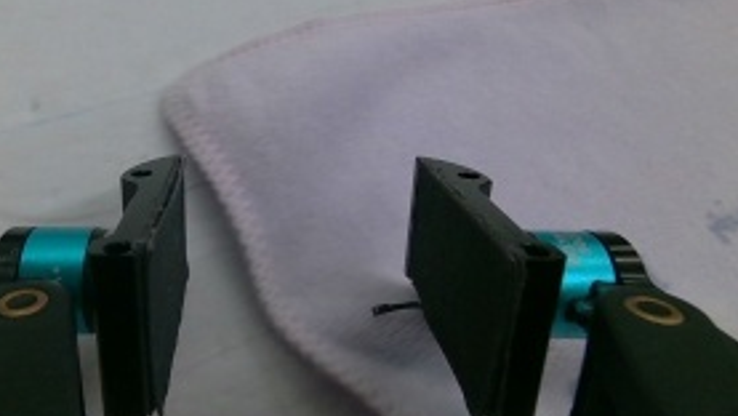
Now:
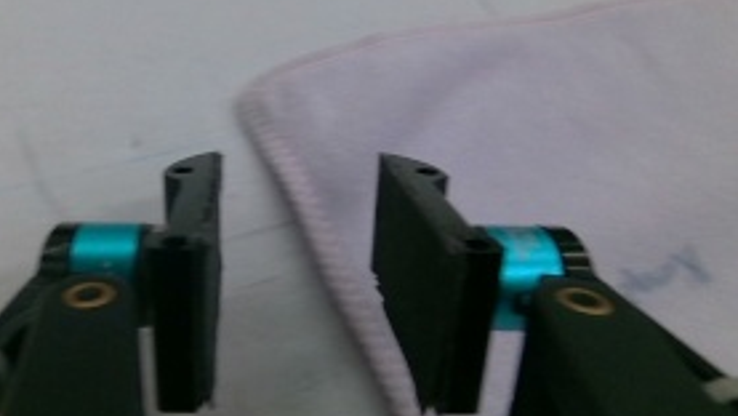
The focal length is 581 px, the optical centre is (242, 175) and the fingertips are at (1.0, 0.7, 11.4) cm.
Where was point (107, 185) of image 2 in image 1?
[2, 152]
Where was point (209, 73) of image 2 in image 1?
[118, 32]
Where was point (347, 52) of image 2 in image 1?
[282, 39]
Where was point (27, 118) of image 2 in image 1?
out of view
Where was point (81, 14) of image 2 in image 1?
out of view
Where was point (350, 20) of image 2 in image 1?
out of view
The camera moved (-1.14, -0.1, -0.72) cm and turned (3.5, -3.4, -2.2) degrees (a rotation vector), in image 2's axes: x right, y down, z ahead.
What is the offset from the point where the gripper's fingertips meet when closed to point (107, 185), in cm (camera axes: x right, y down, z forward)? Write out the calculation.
In image 1: (2, 152)
Lens distortion: small
Without the rotation = (2, 152) rotated by (-3.5, 3.4, 2.2) degrees = (42, 179)
Disparity in x = 42 - 107 = -65 px
Pixels from centre = 42 - 242 = -200 px
Depth = (focal length × move right - pixels from centre × move ahead) / disparity = (581 × (-1.14) - (-200) × (-0.72)) / (-65) = (-662.34 - 144) / (-65) = -806.34 / (-65) = 12.4 cm
Right of the camera = (x - centre x) × depth / focal length = (107 - 242) × 12.4 / 581 = -2.9 cm
Down from the camera = (y - centre y) × depth / focal length = (185 - 175) × 12.4 / 581 = 0.2 cm
From the fingertips = (right, down, depth) - fingertips = (-2.9, 0.2, 12.4) - (1.0, 0.7, 11.4) = (-3.9, -0.5, 1.0) cm
If I closed now, would that point be between the fingertips? maybe
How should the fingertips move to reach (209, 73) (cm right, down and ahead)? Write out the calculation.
In image 1: (118, 32)
Lens distortion: small
Without the rotation = (118, 32) rotated by (-3.5, 3.4, 2.2) degrees = (160, 67)
Disparity in x = 160 - 209 = -49 px
Pixels from centre = 160 - 242 = -82 px
Depth = (focal length × move right - pixels from centre × move ahead) / disparity = (581 × (-1.14) - (-82) × (-0.72)) / (-49) = (-662.34 - 59.04) / (-49) = -721.38 / (-49) = 14.7 cm
Right of the camera = (x - centre x) × depth / focal length = (209 - 242) × 14.7 / 581 = -0.8 cm
Down from the camera = (y - centre y) × depth / focal length = (73 - 175) × 14.7 / 581 = -2.6 cm
From the fingertips = (right, down, depth) - fingertips = (-0.8, -2.6, 14.7) - (1.0, 0.7, 11.4) = (-1.8, -3.3, 3.3) cm
If I closed now, would that point be between the fingertips? no
